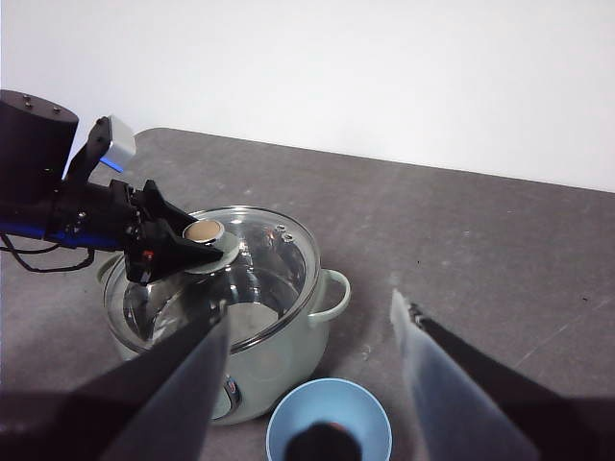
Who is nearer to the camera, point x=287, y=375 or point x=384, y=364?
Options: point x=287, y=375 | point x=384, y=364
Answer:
point x=287, y=375
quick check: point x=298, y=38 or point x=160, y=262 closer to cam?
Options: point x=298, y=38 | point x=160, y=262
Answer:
point x=160, y=262
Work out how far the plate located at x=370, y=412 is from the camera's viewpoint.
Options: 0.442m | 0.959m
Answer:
0.442m
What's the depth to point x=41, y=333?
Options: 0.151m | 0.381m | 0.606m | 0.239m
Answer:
0.606m
